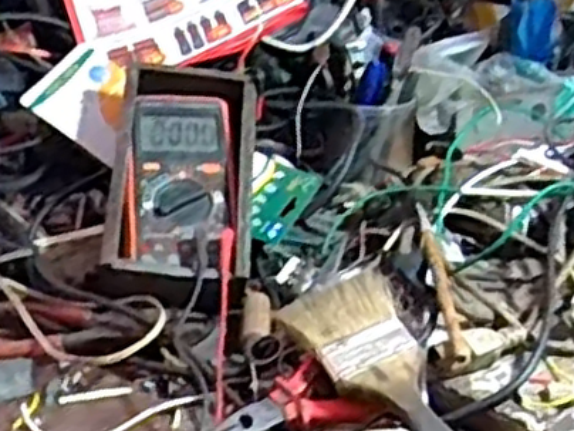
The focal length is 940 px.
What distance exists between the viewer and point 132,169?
726 mm

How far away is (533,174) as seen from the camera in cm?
79.6

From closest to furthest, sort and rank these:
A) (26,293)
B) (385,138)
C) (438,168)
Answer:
(26,293), (438,168), (385,138)

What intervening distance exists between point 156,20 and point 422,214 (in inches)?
13.74

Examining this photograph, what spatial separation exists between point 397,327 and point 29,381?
243mm

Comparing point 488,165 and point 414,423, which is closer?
point 414,423

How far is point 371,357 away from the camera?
22.81 inches

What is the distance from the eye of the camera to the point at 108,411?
0.612m

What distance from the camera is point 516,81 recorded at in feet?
3.286

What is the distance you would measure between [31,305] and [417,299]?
28.0cm

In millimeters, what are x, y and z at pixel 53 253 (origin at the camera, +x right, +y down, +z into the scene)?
(-183, 30, 733)

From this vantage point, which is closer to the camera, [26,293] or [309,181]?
[26,293]

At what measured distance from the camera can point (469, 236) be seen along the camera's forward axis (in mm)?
754

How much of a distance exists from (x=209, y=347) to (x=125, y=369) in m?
0.059

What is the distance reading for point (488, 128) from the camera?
35.45 inches

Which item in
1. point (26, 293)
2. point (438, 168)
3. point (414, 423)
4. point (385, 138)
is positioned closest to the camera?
point (414, 423)

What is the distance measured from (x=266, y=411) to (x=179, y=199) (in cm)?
21.3

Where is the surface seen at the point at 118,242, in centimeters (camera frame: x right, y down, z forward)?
(-12.2, 2.0, 67.7)

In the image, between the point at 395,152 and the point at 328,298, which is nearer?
the point at 328,298

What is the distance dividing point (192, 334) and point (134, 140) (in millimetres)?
186

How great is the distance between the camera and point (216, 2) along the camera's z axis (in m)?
0.915

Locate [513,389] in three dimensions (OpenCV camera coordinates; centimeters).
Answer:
(14.2, 10.9, 58.6)

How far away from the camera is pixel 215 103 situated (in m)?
0.791
